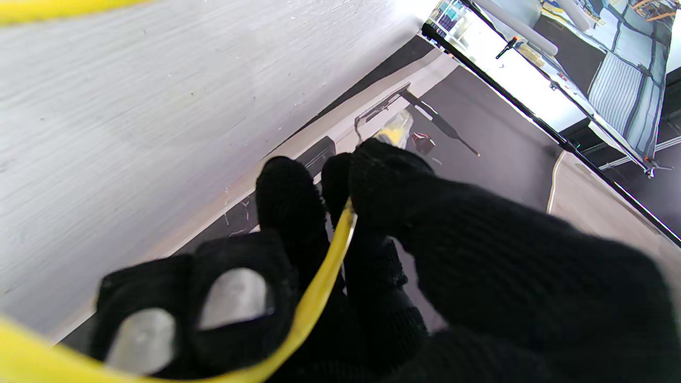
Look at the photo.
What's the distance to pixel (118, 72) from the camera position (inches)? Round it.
6 in
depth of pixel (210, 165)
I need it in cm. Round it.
34 cm
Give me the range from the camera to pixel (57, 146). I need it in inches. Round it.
6 in
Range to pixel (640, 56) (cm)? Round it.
161 cm
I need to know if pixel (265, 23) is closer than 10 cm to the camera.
nope
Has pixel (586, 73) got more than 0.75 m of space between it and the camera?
yep
